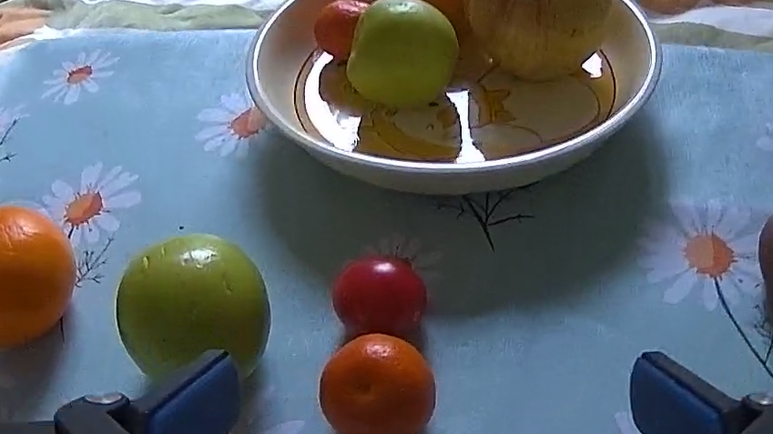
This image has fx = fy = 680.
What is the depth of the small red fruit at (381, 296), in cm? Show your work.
Physical size ≈ 3.4 cm
Opposite edges: (330, 294), (428, 299)
Apparent size = √((428 - 330)² + (299 - 294)²) = 98 px
Distance = focal length · physical size / apparent size = 680 · 3.4 / 98 = 23.6 cm
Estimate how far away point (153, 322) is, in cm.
20.4
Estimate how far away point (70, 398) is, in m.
0.228
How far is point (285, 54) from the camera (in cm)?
34.2
